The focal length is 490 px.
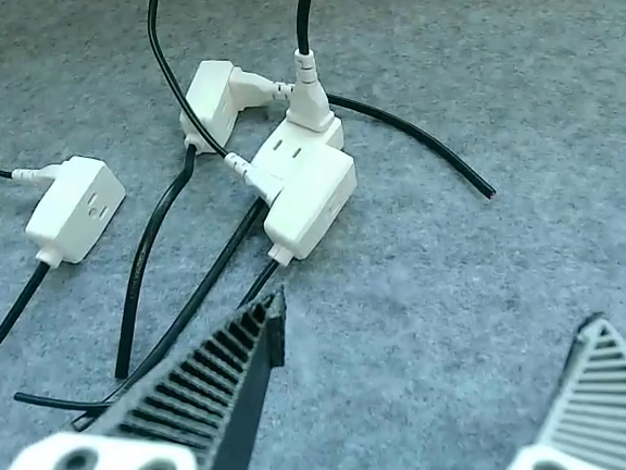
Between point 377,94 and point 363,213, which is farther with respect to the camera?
point 377,94

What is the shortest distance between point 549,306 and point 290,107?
147mm

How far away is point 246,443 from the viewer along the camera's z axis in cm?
9.9

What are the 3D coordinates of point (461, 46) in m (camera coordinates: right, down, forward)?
(0.089, -0.113, 0.297)

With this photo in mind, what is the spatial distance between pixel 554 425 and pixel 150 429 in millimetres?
72

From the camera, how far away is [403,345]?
199 mm

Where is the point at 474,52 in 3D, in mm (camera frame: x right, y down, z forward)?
(95, -107, 293)

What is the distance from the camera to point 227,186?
0.260 m

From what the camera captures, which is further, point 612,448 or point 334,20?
point 334,20

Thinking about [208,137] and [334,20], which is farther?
[334,20]

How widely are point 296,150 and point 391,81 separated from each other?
0.287 ft

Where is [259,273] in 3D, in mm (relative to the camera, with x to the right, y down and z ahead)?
(-25, 18, 227)

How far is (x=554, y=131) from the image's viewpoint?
252mm

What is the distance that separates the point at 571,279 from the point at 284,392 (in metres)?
0.126

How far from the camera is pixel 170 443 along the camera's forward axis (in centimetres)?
8.1

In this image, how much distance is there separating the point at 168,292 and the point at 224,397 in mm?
145

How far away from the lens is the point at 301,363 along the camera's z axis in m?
0.200

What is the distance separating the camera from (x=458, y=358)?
19.3 cm

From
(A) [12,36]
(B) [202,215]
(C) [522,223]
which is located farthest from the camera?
(A) [12,36]

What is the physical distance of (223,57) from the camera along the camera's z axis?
322 mm

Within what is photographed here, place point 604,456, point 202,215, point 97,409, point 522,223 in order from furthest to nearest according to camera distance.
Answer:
point 202,215 > point 522,223 > point 97,409 > point 604,456

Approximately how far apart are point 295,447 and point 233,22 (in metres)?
0.281

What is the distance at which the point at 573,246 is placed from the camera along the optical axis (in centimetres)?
21.4
